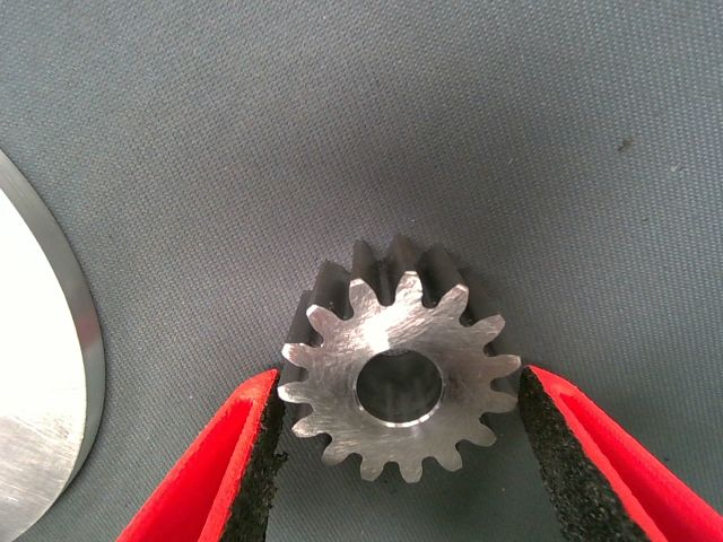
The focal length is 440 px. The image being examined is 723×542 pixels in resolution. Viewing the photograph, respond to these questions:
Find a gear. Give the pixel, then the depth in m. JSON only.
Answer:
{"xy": [397, 377], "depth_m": 0.088}

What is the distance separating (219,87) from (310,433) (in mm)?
67

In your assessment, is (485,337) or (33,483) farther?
(33,483)

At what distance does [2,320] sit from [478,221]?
100 mm

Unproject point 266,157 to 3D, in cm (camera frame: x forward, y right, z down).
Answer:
(8.5, -1.9, -2.4)

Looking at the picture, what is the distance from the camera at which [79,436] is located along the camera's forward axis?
100mm

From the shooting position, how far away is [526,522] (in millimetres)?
114

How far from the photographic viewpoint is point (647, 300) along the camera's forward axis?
3.73 inches

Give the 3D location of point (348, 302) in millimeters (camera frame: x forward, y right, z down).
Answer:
(82, -3, 4)

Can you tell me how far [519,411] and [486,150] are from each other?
0.197 feet

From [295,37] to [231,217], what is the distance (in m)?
0.036

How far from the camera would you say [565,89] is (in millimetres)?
81

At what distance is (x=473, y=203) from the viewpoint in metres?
0.088

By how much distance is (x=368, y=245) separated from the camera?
0.295ft

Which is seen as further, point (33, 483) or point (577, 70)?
point (33, 483)

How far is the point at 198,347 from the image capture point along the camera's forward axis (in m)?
0.098

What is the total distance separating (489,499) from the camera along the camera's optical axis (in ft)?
0.367
